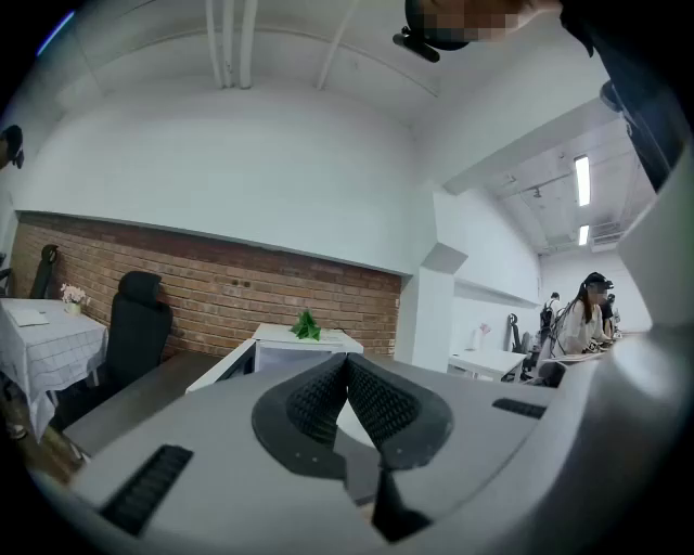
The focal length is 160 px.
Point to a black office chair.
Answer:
(137, 324)

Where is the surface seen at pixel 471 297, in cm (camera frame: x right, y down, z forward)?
(144.9, 25.8, 162.1)

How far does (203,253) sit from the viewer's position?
29.70 inches

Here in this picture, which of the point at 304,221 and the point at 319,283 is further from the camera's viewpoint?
the point at 319,283

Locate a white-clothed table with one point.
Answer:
[43, 336]

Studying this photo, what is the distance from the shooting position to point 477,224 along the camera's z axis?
1.649 m

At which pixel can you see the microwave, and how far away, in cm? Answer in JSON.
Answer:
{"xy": [292, 346], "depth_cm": 55.2}

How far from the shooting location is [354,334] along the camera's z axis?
104.1 centimetres

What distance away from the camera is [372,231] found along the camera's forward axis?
3.390ft

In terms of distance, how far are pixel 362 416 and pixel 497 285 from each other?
250.2 centimetres

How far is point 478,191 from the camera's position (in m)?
1.862

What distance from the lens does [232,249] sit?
823 mm

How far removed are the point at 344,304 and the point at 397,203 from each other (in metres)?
0.848

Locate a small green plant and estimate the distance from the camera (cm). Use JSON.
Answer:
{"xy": [306, 324], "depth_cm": 64.7}

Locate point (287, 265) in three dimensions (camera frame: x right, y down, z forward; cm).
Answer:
(-34.7, -6.2, 93.7)

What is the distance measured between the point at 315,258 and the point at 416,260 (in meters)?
0.704

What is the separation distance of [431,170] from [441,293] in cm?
106.8

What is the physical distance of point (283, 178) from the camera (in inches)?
33.58

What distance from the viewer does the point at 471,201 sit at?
5.532 ft

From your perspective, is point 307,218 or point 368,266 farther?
point 368,266
